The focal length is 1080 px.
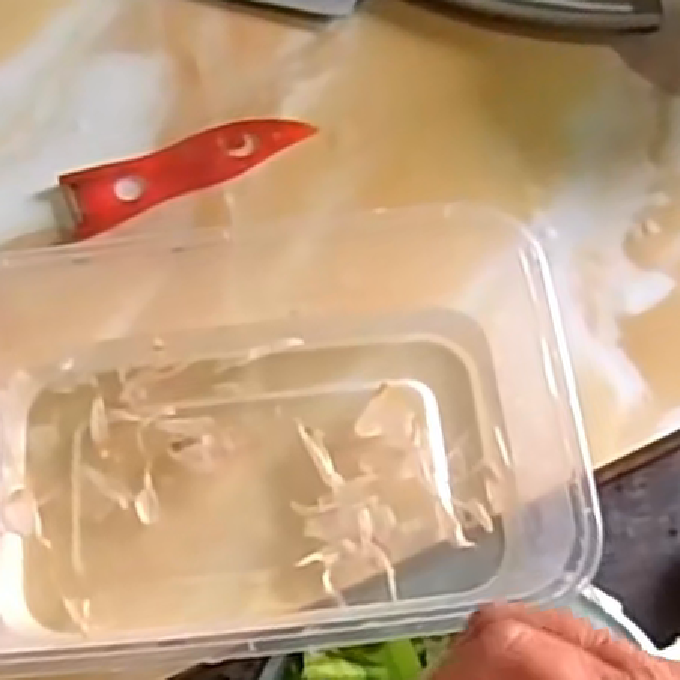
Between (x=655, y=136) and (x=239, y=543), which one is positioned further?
(x=655, y=136)

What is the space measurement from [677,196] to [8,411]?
10.77 inches

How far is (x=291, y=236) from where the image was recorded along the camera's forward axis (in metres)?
0.43

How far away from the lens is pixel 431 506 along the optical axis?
370 millimetres

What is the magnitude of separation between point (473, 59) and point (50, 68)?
18.6 centimetres

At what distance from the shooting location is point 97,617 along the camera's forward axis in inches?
14.05

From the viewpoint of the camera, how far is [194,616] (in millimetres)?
365

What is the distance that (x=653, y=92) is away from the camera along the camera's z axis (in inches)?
17.94

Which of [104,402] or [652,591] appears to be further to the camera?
[652,591]

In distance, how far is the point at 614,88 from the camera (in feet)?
1.50

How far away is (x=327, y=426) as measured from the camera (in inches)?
15.05

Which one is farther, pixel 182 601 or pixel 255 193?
pixel 255 193

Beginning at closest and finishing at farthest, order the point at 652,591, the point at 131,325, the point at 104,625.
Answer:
the point at 104,625
the point at 131,325
the point at 652,591

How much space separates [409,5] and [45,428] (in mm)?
240

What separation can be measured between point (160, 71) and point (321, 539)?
22.5 centimetres

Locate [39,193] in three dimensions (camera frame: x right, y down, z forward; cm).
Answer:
(-12.6, -6.1, 44.8)

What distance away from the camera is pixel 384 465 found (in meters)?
0.37

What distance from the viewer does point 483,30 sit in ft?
1.53

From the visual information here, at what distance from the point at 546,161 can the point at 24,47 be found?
23.7 cm

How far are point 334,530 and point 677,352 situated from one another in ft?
0.49

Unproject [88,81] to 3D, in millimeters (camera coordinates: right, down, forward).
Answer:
(-111, -114, 471)

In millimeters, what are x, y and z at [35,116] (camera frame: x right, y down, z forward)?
(-133, -97, 465)

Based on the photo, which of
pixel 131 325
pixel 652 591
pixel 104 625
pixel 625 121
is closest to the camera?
pixel 104 625
